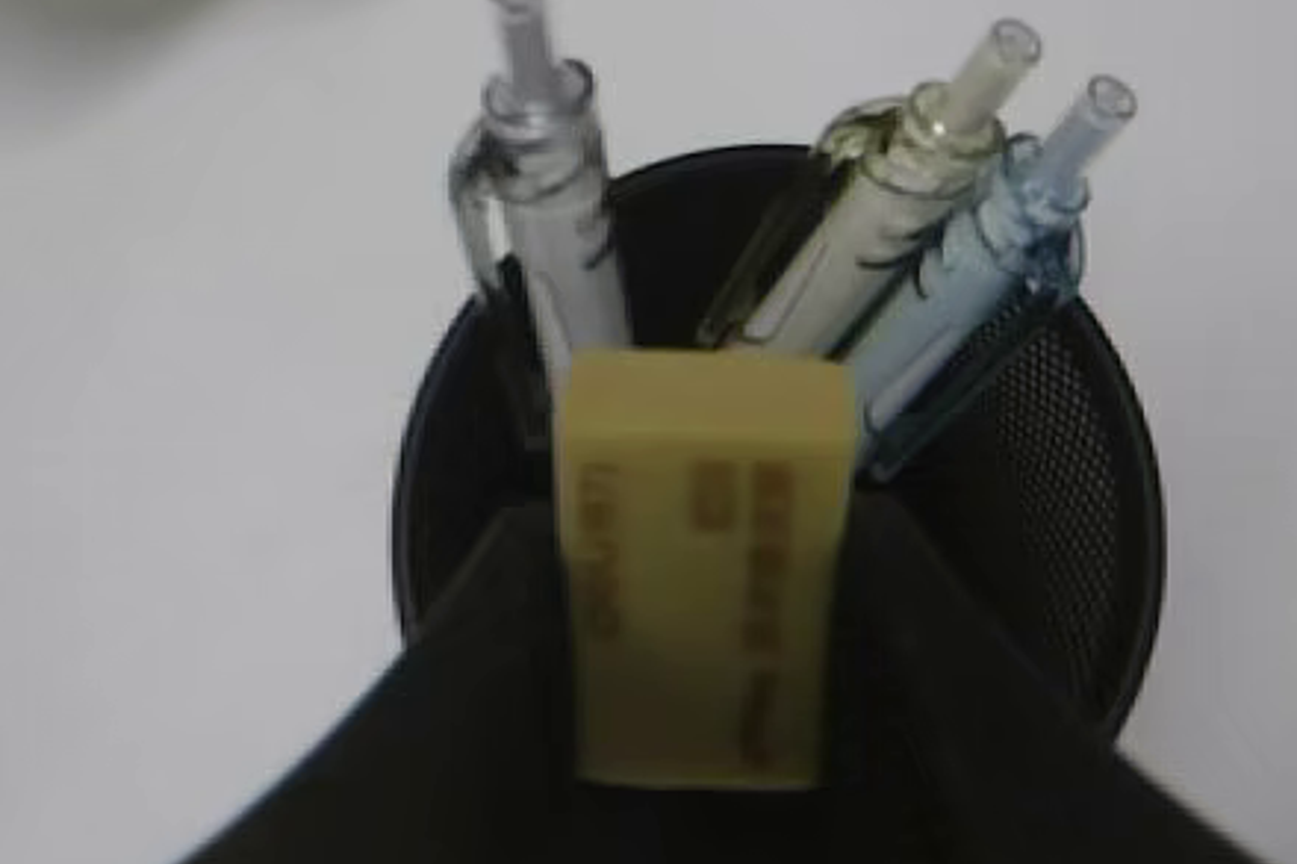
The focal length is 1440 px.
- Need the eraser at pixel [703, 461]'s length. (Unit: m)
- 0.04 m end to end.
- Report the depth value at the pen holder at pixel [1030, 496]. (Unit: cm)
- Its depth is about 18 cm.
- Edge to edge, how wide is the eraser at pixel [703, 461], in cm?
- Around 2 cm, I'd say.
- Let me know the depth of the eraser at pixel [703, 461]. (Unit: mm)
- About 104 mm.
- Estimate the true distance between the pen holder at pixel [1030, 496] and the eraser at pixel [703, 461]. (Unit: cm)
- Straight line: 9 cm.
